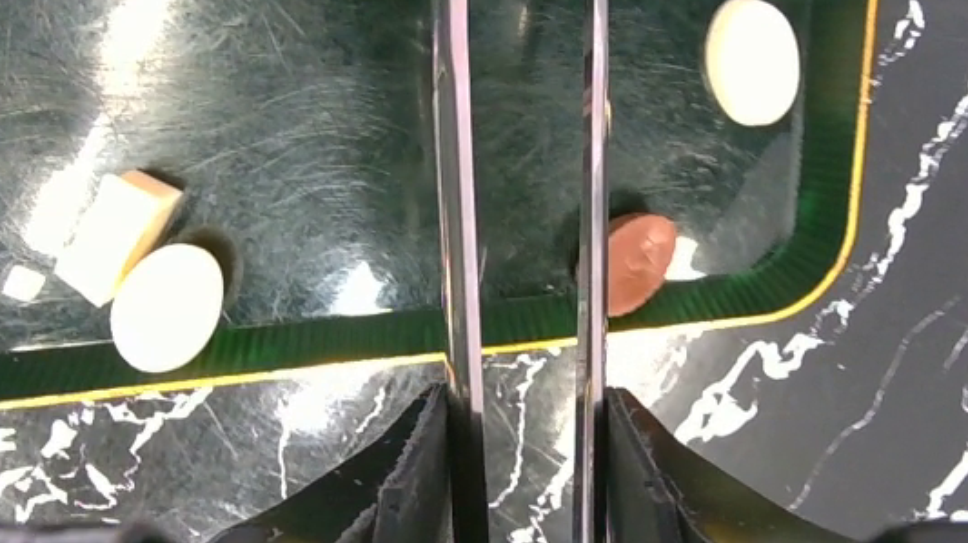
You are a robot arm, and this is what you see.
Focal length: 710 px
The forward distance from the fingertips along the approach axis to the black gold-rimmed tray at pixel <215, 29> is 10.7 cm.
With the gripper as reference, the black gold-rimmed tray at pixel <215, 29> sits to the left.
